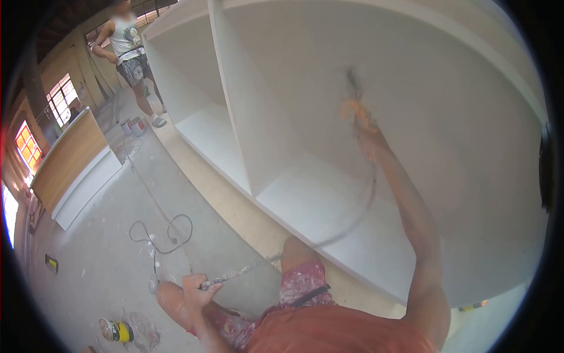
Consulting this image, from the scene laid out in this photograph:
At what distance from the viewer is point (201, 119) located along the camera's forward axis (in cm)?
101.7

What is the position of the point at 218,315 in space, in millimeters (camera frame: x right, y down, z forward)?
(-189, 455, 398)

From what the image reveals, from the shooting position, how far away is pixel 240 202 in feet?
3.152

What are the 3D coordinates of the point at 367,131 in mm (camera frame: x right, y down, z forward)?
(221, -93, 404)

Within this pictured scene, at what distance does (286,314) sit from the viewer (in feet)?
1.417

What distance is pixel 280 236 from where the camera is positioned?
844 millimetres

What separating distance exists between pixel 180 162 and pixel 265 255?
3.030ft

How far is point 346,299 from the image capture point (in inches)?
24.42

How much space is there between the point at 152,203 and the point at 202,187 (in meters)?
0.481

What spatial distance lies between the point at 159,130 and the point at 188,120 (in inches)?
32.62

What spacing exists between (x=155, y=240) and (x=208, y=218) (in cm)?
44.2

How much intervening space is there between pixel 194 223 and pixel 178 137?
0.824 meters

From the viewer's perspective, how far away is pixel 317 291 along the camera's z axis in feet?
1.703

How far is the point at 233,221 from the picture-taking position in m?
0.922

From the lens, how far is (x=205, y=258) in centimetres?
83.3

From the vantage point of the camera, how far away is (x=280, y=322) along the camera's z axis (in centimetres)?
38.2

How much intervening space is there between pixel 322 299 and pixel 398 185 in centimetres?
45.5

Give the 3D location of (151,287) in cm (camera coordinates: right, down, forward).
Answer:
(-66.5, 61.8, 60.5)
